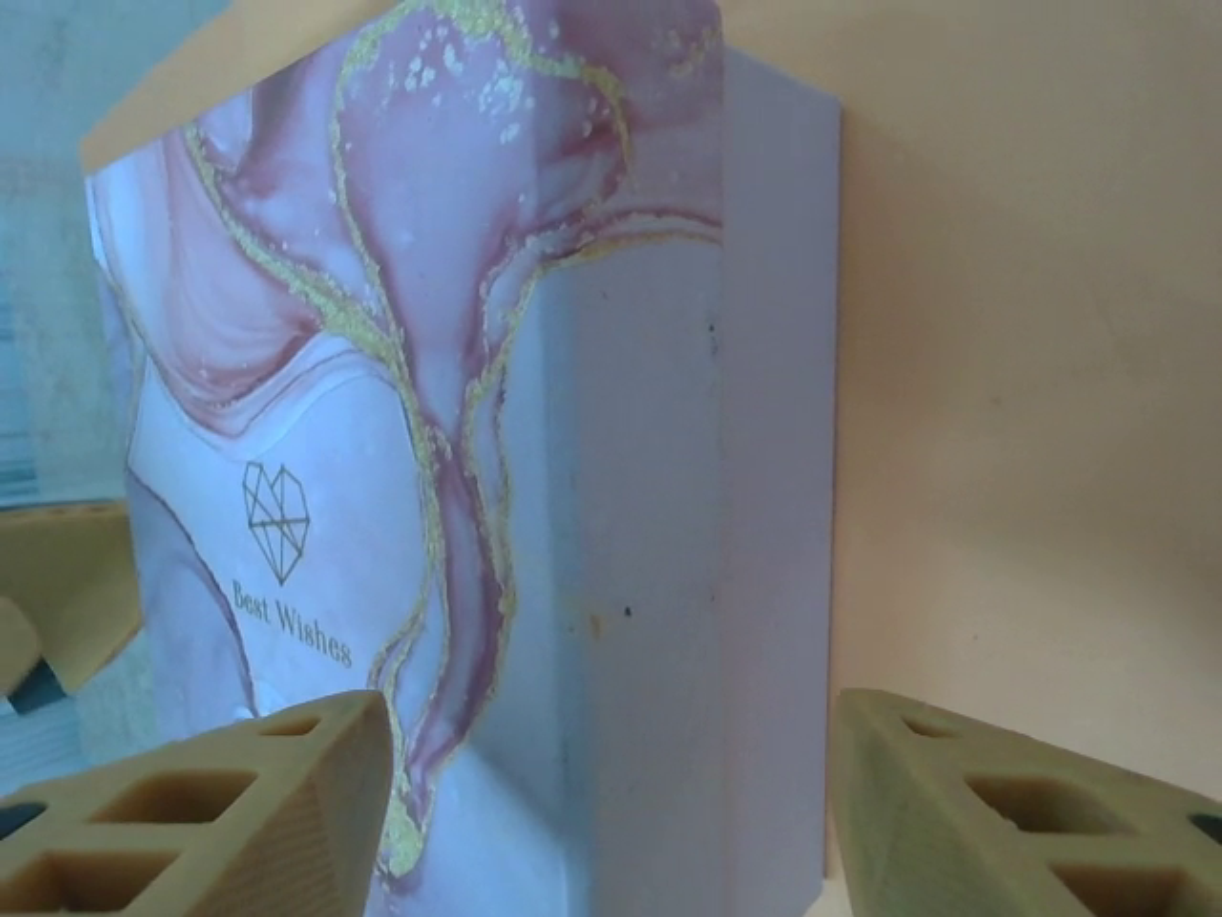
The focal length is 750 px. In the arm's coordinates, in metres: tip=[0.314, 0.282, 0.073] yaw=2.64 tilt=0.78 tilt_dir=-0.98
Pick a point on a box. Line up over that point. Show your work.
Box: at (468, 295)
Where the gripper would land: (612, 725)
Gap right in the image ≈ -0.012 m
Gap up in the image ≈ 0.053 m
Image right, in the arm's axes = (cos(yaw), sin(yaw)) = (cos(2.64), sin(2.64)) = (-0.877, 0.481)
Image up, in the arm's axes = (-sin(yaw), cos(yaw)) = (-0.481, -0.877)
Move = gap right * image right + gap up * image up = -0.012 * (-0.877, 0.481) + 0.053 * (-0.481, -0.877) = (-0.015, -0.052) m
Goal = tip + move = (0.314, 0.282) + (-0.015, -0.052) = (0.299, 0.230) m
Distance to move = sqrt((-0.015)^2 + (-0.052)^2) = 0.054 m
Lined up already (within 0.02 m)? 0.054 >= 0.02, so no
